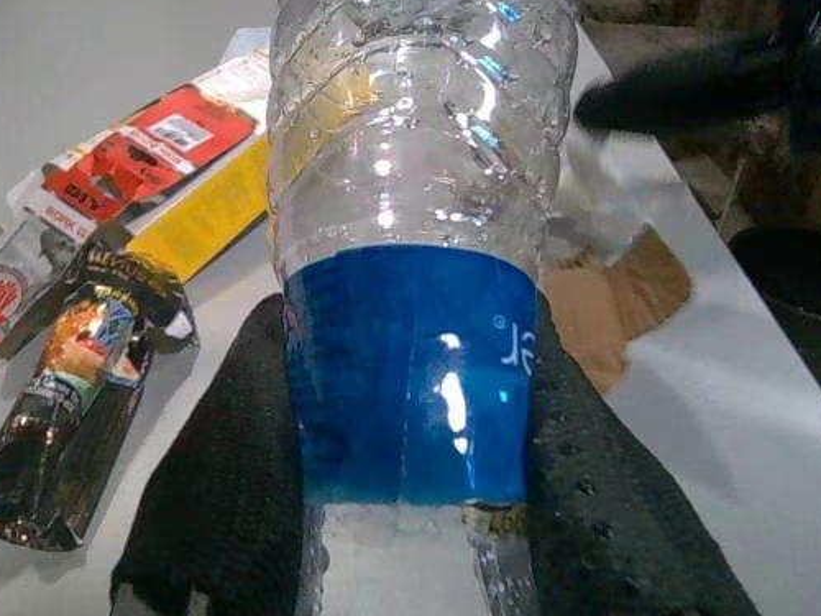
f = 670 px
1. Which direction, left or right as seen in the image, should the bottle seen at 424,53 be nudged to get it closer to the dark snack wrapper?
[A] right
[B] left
B
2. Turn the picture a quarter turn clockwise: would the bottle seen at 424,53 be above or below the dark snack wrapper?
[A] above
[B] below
B
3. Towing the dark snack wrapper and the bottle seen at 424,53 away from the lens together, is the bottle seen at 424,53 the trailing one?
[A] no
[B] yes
B
